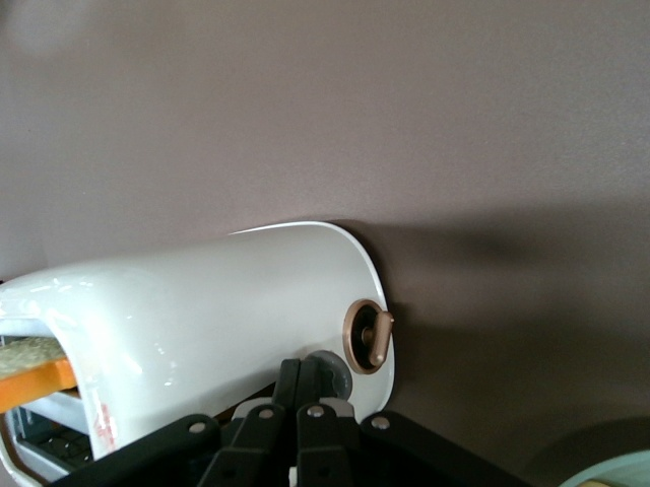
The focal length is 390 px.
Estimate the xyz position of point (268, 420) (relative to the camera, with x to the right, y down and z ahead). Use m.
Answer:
(-0.017, 0.049, 0.109)

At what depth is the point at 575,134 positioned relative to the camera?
0.18 m

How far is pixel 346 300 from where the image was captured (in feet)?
0.68

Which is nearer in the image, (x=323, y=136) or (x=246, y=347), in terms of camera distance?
(x=246, y=347)

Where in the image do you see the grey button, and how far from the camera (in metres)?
(336,375), 0.160 metres

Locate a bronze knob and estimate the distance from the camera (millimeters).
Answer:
[368,338], 207 millimeters

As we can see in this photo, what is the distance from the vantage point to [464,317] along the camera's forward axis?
0.22 metres

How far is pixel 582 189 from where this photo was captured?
178 millimetres

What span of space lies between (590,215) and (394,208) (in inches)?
3.93

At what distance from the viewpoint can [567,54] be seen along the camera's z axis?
0.17m

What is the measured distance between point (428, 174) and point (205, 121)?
0.675 ft

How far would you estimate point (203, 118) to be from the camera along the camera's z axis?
0.33 metres

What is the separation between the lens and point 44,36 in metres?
0.51

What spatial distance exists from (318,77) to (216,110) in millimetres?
107

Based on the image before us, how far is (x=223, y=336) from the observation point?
5.93 inches

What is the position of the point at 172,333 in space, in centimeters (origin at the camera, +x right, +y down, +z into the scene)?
(-5.7, 3.2, 14.1)

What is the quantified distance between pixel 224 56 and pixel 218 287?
22.5cm

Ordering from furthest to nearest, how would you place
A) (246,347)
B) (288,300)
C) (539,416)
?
(539,416) > (288,300) > (246,347)

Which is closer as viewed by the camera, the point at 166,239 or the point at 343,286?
the point at 343,286
